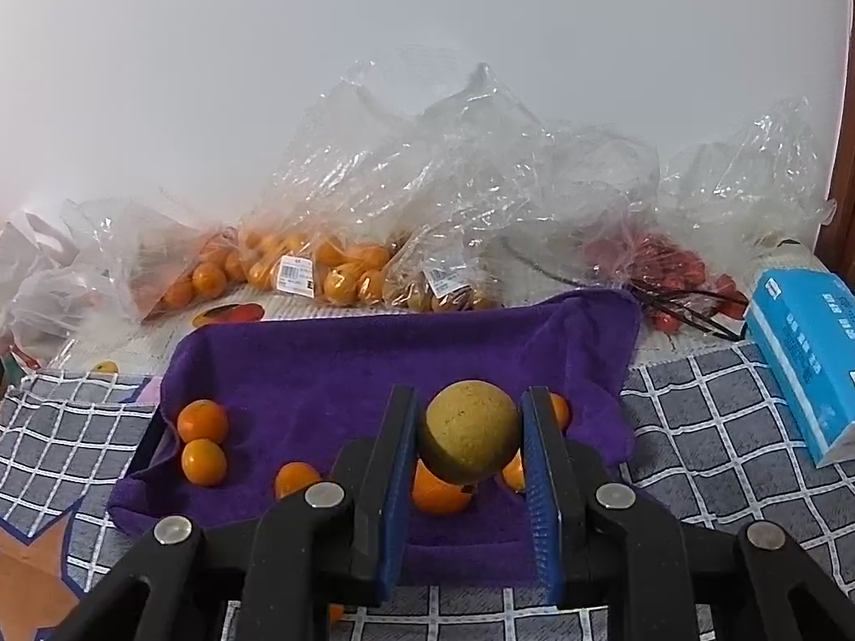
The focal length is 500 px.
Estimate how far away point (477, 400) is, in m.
0.111
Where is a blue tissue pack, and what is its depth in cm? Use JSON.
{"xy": [850, 397], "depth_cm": 24.8}
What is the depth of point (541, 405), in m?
0.109
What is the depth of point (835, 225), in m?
0.511
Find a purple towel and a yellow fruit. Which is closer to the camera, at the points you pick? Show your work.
Purple towel: pixel (300, 387), depth ≈ 38.8 cm
Yellow fruit: pixel (467, 438), depth ≈ 10.6 cm
Compare the depths: 10.6 < 38.8
Answer: yellow fruit
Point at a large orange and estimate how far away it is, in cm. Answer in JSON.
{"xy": [200, 419], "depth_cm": 32.3}
